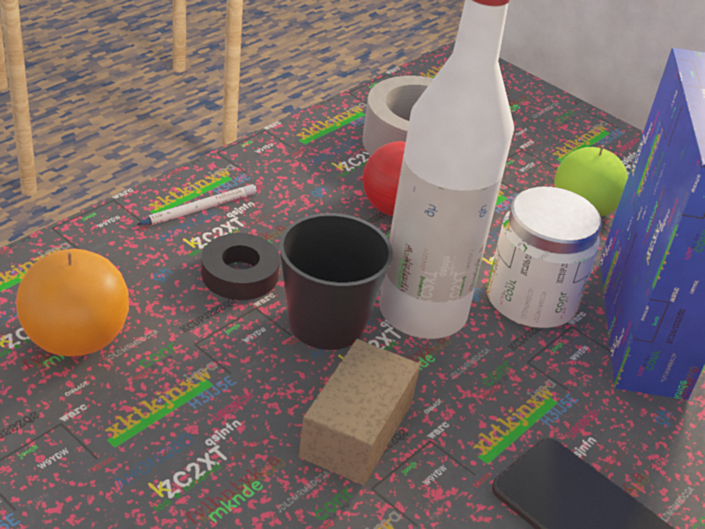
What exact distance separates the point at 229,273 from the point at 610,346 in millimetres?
322

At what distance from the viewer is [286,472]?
739 mm

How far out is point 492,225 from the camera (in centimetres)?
98.8

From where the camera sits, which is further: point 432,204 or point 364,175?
point 364,175

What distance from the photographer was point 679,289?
2.519ft

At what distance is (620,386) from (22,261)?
0.501 metres

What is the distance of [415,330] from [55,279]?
0.938 ft

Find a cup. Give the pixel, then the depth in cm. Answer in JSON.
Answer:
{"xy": [336, 261], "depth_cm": 86.1}

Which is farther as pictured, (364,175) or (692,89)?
(364,175)

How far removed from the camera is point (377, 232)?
0.830 metres

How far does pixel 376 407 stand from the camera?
73.5 cm

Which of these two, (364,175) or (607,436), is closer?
(607,436)

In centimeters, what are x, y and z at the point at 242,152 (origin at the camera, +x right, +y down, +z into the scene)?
(-10.8, -11.1, 103.5)

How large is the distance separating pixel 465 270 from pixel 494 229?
0.567 ft

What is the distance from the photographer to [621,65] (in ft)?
4.021

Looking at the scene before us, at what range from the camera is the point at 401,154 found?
3.101 ft

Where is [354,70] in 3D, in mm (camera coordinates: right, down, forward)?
(5, -444, 2411)

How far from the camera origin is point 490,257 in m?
0.951

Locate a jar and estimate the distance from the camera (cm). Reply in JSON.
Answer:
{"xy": [544, 257], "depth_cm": 83.2}
